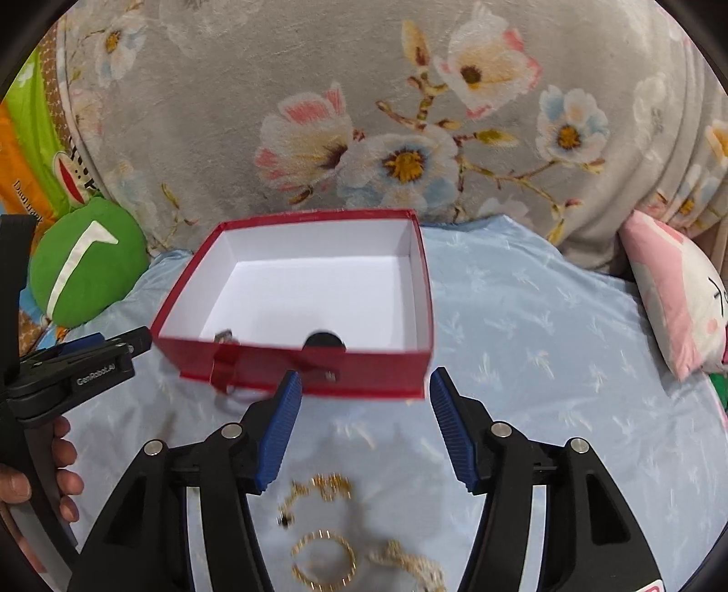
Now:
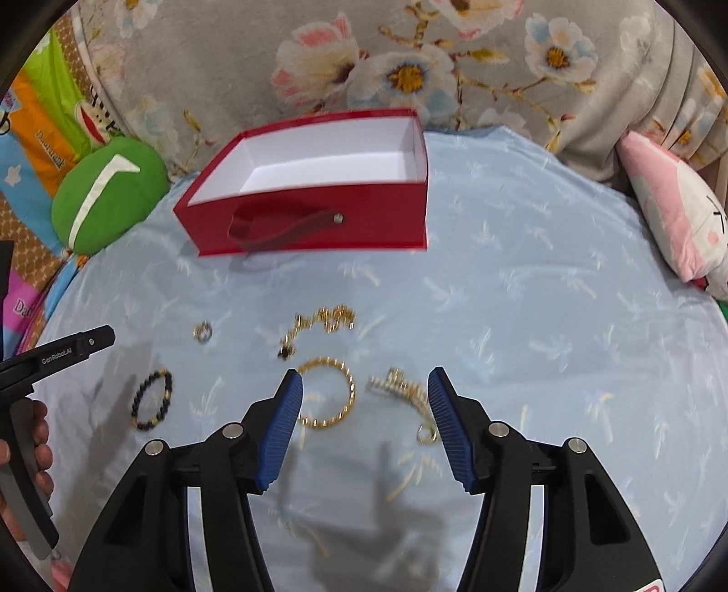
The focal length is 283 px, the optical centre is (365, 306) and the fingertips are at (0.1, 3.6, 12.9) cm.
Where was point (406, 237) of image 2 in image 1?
[402, 387]
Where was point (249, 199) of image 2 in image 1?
[231, 347]
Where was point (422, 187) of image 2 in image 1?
[425, 355]
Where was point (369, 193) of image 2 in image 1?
[365, 359]
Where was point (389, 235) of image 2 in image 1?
[385, 386]
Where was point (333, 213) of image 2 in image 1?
[326, 371]
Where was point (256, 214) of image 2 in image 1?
[239, 357]
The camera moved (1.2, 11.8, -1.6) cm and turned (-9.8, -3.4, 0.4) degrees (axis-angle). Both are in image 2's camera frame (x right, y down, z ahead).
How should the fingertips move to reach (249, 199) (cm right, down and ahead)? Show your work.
Match in image 1: (231, 347)
Lens distortion: too large to triangulate
Depth by eye: about 28.4 cm
Right of the camera: about -13.1 cm
Down from the camera: about -12.1 cm
Offset = (right, down, depth) - fingertips = (-13.1, -12.1, 28.4) - (0.1, 3.6, 12.9) = (-13.2, -15.7, 15.5) cm
Between the fingers? no
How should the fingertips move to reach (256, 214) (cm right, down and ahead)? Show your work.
Match in image 1: (239, 357)
Lens distortion: too large to triangulate
Depth by eye: about 30.3 cm
Right of the camera: about -12.9 cm
Down from the camera: about -10.8 cm
Offset = (right, down, depth) - fingertips = (-12.9, -10.8, 30.3) - (0.1, 3.6, 12.9) = (-13.0, -14.4, 17.4) cm
Between the fingers? no
